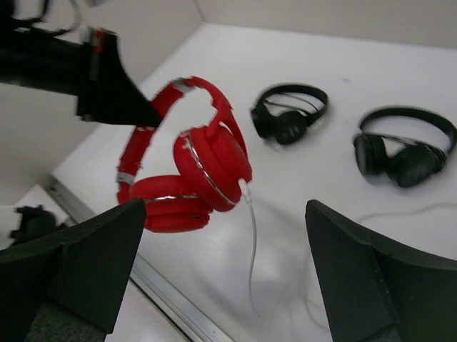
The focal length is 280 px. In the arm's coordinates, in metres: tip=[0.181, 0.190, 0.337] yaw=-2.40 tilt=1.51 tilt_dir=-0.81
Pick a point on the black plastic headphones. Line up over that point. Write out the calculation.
Black plastic headphones: pixel (288, 127)
Going straight down, the gripper lands at: (304, 310)
Gap right in the picture ≈ 0.019 m, after correcting for the viewing angle (in raw pixels, the point is left of the landing spot)
Gap up in the picture ≈ 0.304 m
Picture right, in the arm's axes = (cos(yaw), sin(yaw)) = (cos(-2.40), sin(-2.40)) = (-0.737, -0.675)
Picture up, in the arm's axes = (-sin(yaw), cos(yaw)) = (0.675, -0.737)
Move = gap right × picture right + gap up × picture up = 0.019 × (-0.737, -0.675) + 0.304 × (0.675, -0.737) = (0.191, -0.237) m
Target = tip + move = (0.181, 0.190) + (0.191, -0.237) = (0.372, -0.047) m
Distance to move = √(0.191² + (-0.237)²) = 0.304 m
Lined up already (within 0.02 m)? 0.304 ≥ 0.02, so no
